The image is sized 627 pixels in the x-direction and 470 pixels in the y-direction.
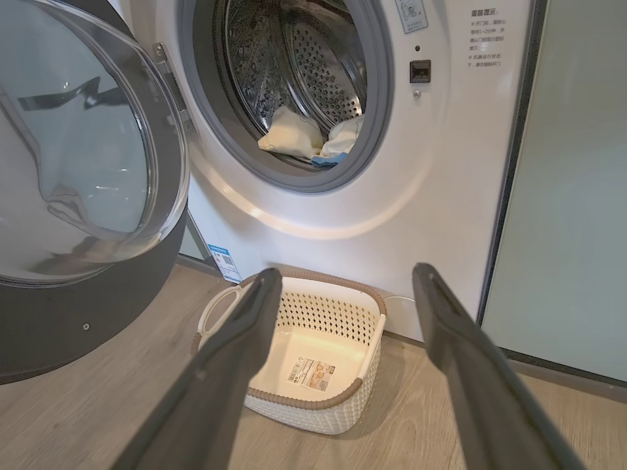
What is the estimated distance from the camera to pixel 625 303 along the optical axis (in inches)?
13.11

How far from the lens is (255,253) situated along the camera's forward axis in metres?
0.695

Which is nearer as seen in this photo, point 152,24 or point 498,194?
point 498,194

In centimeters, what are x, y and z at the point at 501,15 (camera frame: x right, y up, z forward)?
(15.7, 18.5, 24.7)

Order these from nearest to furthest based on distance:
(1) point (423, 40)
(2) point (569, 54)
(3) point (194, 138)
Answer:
(2) point (569, 54)
(1) point (423, 40)
(3) point (194, 138)

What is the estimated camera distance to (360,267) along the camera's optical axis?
1.782ft

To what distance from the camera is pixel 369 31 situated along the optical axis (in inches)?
12.83

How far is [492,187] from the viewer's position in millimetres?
338

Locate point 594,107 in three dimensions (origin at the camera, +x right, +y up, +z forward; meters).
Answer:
(0.244, 0.112, 0.248)

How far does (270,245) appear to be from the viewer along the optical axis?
0.648m

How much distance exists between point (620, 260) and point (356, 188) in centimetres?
33.0

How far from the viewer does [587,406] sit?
46.1 cm

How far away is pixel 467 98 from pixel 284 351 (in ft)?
1.844

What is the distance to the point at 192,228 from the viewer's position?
30.93 inches

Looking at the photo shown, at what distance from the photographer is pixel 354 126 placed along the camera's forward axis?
512 millimetres

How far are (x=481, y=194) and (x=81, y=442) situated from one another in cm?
80.3

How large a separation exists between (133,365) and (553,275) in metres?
0.823

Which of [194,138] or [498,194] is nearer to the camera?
[498,194]

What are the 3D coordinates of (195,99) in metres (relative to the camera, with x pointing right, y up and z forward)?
(-0.187, 0.216, 0.527)

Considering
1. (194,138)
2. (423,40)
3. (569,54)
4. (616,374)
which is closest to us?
(569,54)

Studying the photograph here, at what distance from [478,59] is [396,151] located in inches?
5.55

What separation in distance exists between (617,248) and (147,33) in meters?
0.677

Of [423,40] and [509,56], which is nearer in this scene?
[509,56]
